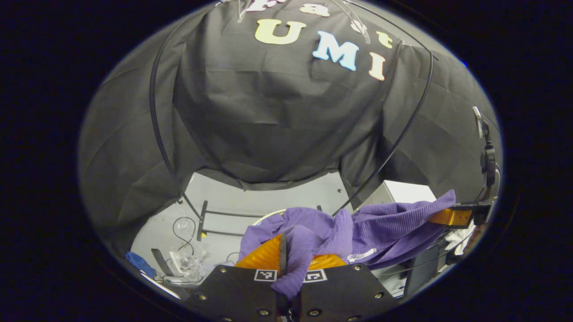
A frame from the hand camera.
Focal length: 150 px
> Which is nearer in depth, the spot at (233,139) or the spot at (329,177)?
spot at (233,139)
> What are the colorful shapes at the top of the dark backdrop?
Letters
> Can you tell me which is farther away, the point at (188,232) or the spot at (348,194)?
spot at (348,194)
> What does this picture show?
A fisheye view from a gripper holding purple ribbed cloth, with dark fabric hung behind it and colorful letters at the top.
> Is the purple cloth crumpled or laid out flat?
Crumpled
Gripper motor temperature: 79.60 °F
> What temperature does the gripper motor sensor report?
The gripper motor temperature is 79.60 °F.
